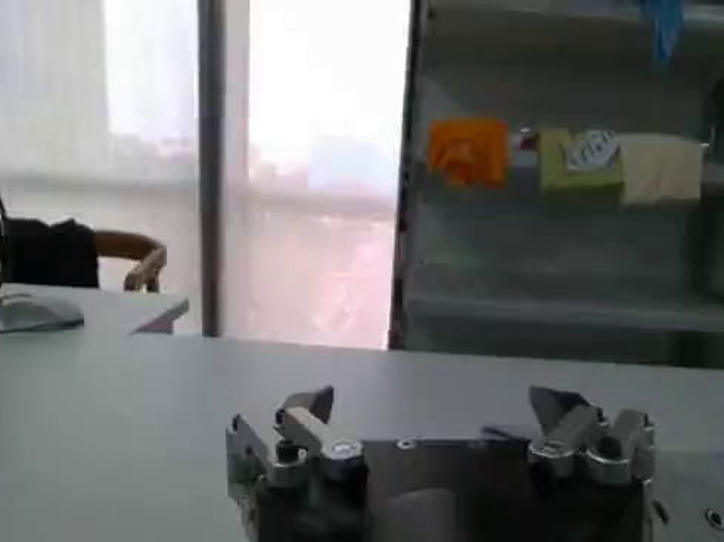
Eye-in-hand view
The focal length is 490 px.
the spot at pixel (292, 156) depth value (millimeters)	1748
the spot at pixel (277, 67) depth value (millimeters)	1695
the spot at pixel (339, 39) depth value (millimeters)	1644
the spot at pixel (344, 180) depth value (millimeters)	1733
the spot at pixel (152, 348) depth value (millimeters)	634
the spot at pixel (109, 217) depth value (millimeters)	1879
